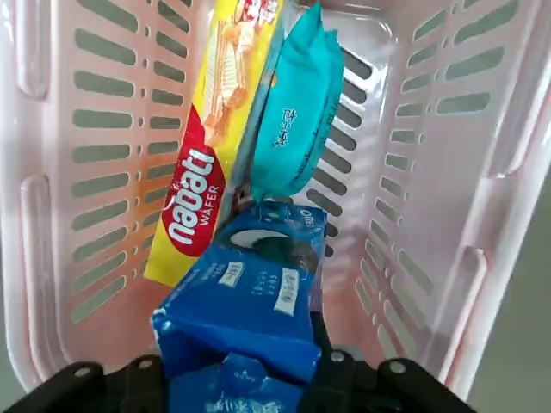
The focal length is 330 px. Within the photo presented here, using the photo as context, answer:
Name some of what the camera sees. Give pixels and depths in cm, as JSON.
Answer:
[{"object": "blue cookie packet", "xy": [244, 305], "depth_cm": 12.5}, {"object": "small teal packet", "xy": [293, 120], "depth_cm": 21.5}, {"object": "yellow wafer packet", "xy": [212, 145], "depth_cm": 17.5}]

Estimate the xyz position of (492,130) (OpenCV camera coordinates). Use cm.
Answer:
(8.2, -3.0, 12.7)

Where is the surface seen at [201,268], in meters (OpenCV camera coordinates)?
(-0.033, 0.027, 0.146)

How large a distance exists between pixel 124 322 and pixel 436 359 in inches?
6.72

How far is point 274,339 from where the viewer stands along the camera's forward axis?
111 millimetres

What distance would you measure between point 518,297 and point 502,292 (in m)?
0.203

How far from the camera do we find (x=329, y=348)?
11.3 centimetres

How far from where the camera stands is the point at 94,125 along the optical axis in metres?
0.159

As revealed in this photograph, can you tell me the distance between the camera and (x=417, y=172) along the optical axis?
0.615ft

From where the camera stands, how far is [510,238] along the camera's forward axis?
0.120 m

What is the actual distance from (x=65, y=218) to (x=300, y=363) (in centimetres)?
12.3

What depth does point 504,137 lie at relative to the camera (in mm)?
121

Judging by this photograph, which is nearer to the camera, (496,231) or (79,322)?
(496,231)

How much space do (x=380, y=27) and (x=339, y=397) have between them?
24.4 centimetres

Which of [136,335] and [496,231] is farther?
[136,335]

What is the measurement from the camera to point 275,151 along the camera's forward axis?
221 millimetres

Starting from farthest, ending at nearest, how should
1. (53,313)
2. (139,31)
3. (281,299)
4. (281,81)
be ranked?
(281,81) > (139,31) > (53,313) > (281,299)

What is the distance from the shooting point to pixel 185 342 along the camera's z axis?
0.112 metres
